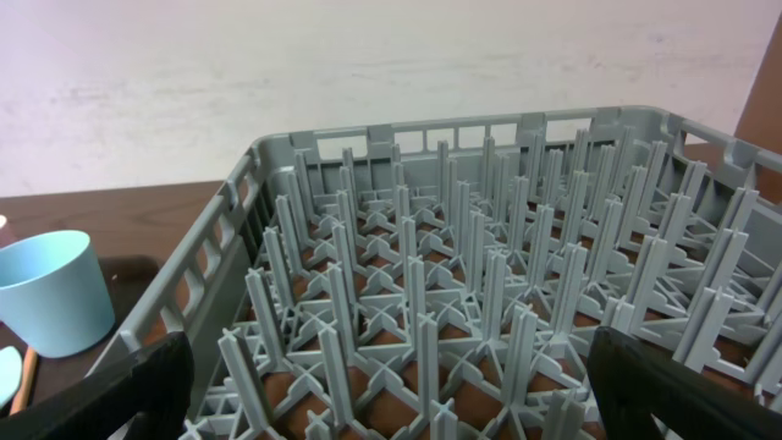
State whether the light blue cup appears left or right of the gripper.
left

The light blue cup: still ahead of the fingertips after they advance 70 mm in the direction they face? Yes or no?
yes

